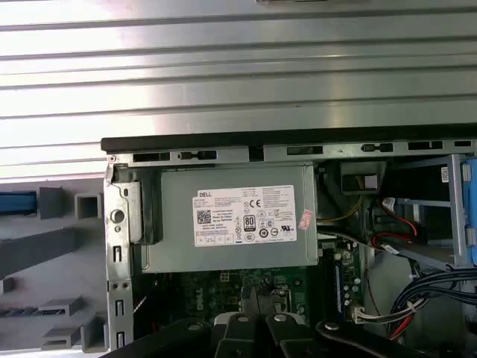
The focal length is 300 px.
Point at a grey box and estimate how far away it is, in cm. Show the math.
Pixel: (238, 216)
Endpoints: (226, 167), (230, 269)
Apparent span = sqrt((230 - 226)^2 + (269 - 167)^2) = 102 px
Real span: about 7.6 cm
Depth = focal length * real span / apparent span = 300 * 7.6 / 102 = 22.4 cm
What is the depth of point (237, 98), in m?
0.385
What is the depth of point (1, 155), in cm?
37.6
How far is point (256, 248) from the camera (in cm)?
22.2
